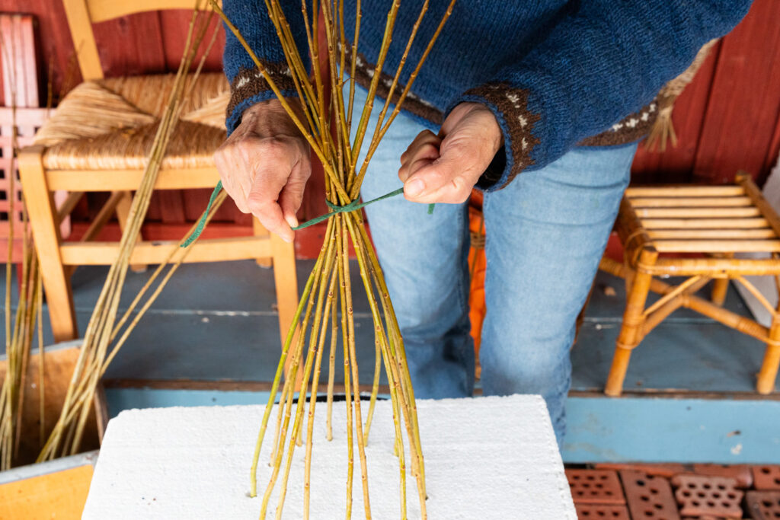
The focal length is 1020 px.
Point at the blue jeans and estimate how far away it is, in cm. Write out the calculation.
Location: (516, 272)
Edges: (439, 397), (570, 151)
Size in pixels = √((570 − 439)² + (397 − 151)²) = 279 px
Real size ≈ 41.2 cm
Depth = focal length × real size ÷ size in pixels = 1020 × 41.2 ÷ 279 = 150.6 cm
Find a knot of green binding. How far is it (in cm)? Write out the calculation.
Location: (303, 225)
Edges: (198, 223), (434, 204)
Size in pixels = √((434 − 198)² + (223 − 204)²) = 237 px
Real size ≈ 27.3 cm
Depth = focal length × real size ÷ size in pixels = 1020 × 27.3 ÷ 237 = 117.5 cm
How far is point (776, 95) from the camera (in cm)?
216.9
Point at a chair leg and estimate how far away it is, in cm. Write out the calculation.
Location: (49, 243)
Edges: (28, 148), (67, 339)
Size in pixels = √((67 − 28)² + (339 − 148)²) = 195 px
Real size ≈ 35.6 cm
Depth = focal length × real size ÷ size in pixels = 1020 × 35.6 ÷ 195 = 186.2 cm
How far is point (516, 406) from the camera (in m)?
1.418
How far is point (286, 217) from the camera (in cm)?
122.7
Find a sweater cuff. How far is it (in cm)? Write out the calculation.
Location: (510, 129)
Edges: (500, 83), (511, 181)
Size in pixels = √((511 − 500)² + (181 − 83)²) = 99 px
Real size ≈ 11.7 cm
Depth = focal length × real size ÷ size in pixels = 1020 × 11.7 ÷ 99 = 120.5 cm
